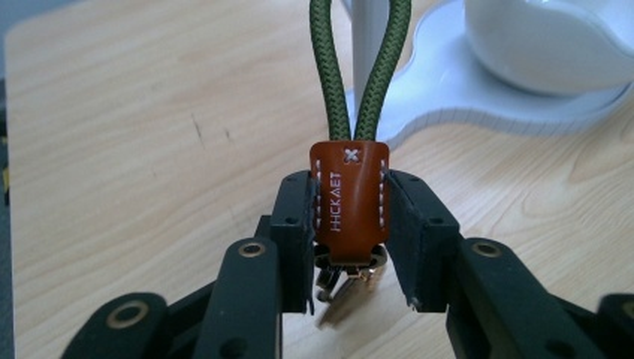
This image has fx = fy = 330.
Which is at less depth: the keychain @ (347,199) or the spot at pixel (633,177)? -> The keychain @ (347,199).
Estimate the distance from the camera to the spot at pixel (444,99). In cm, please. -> 23.9 centimeters.
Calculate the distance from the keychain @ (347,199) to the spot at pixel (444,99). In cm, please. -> 17.8 centimeters.
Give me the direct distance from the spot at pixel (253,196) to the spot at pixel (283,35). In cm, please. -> 18.0 centimeters.
